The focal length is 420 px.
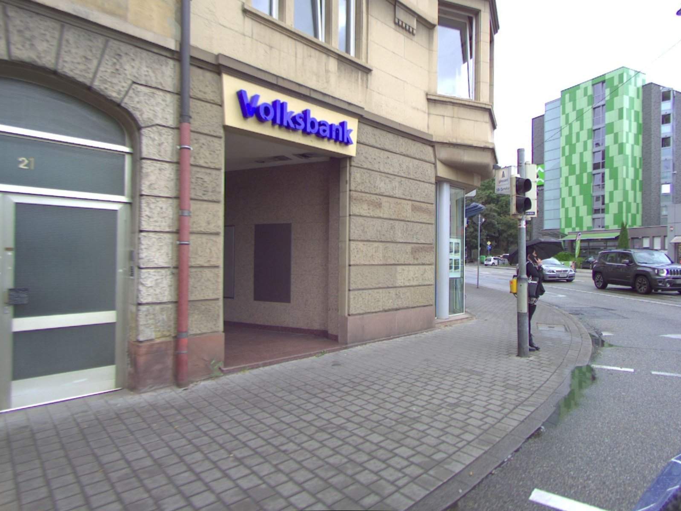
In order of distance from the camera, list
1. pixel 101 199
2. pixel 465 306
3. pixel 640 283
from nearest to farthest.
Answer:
pixel 101 199, pixel 465 306, pixel 640 283

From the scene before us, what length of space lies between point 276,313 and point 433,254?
3213 mm

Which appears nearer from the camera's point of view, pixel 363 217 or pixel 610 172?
pixel 363 217

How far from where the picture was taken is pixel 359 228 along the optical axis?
6.88 m

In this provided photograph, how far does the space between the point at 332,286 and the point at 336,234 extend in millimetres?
840

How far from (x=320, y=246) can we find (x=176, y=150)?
3.19 m

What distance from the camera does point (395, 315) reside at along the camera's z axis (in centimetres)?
753

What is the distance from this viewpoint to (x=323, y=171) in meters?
7.48

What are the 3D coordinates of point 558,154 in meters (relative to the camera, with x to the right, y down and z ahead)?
(29.07, -12.98, 55.79)

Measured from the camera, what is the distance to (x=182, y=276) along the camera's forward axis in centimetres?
482

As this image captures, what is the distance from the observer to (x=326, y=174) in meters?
7.44

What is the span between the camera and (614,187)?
4880 cm

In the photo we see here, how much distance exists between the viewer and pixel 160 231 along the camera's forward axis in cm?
476

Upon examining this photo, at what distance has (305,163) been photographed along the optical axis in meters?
7.60

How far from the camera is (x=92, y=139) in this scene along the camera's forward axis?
454 cm

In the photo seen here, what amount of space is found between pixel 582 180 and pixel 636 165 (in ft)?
19.1

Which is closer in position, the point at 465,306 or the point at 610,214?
the point at 465,306

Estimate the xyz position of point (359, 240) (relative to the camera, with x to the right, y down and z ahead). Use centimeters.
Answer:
(30, -23, 690)

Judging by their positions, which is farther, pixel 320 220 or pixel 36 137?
pixel 320 220

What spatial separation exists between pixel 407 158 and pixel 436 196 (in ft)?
3.55

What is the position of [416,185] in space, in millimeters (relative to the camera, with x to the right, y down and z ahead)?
(1421, -1259, 7920)

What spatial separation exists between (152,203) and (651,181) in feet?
193

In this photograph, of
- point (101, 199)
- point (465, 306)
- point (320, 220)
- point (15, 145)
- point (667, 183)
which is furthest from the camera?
point (667, 183)
